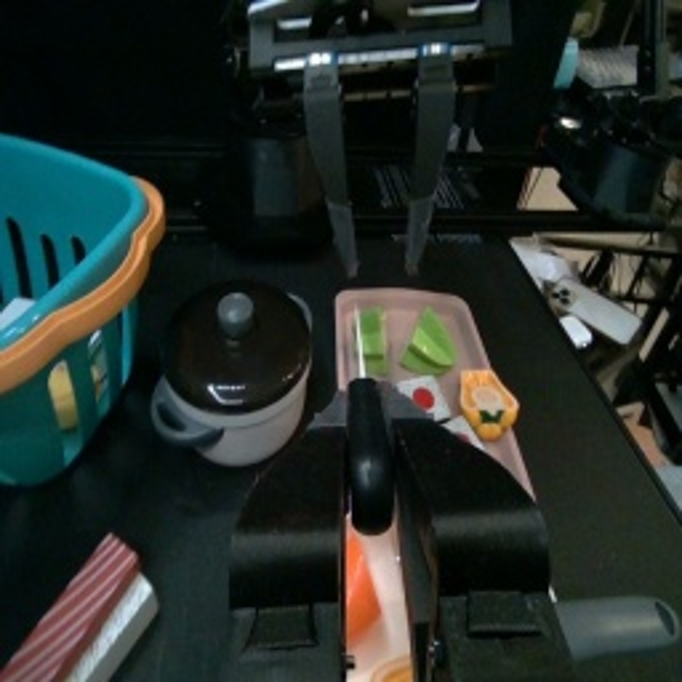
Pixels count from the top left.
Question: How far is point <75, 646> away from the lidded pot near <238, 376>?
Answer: 0.134 m

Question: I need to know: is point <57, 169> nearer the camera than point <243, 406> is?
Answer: no

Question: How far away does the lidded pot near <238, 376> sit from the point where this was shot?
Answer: 0.270 m

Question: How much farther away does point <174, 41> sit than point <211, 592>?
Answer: 0.296 m

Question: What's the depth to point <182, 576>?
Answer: 0.261 m

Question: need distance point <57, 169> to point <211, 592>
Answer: 0.271 m

